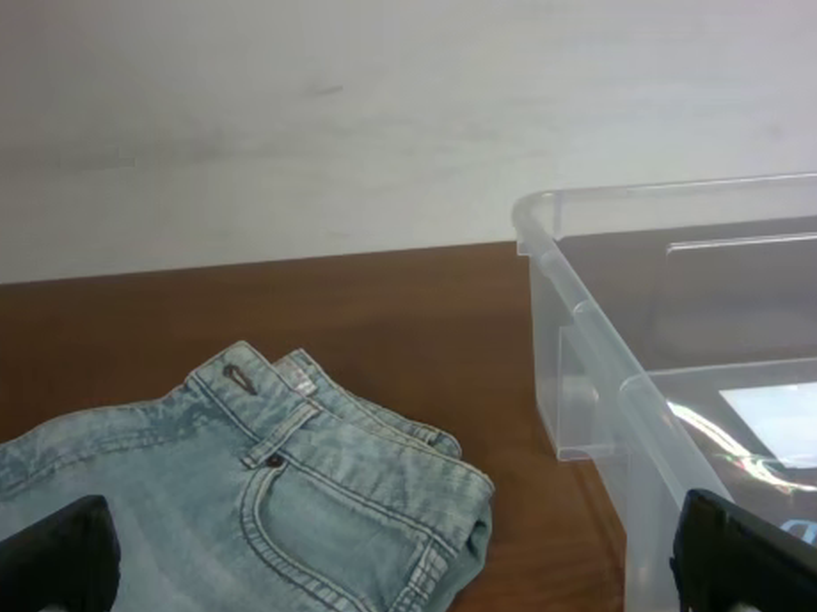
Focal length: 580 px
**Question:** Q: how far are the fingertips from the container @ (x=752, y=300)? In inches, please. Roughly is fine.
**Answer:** 14 in

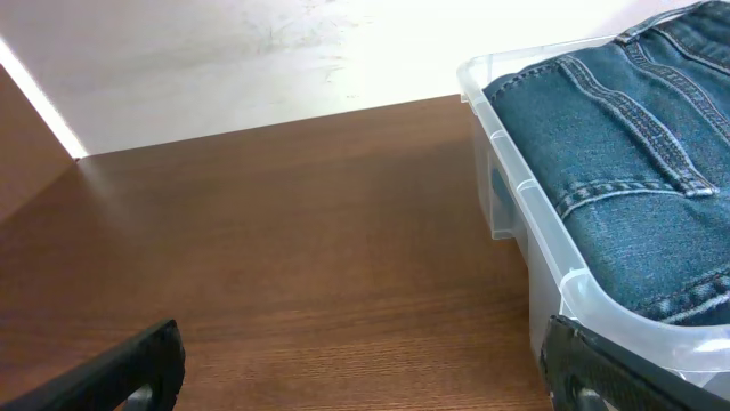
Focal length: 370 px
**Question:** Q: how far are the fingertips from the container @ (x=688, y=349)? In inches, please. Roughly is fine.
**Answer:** 4 in

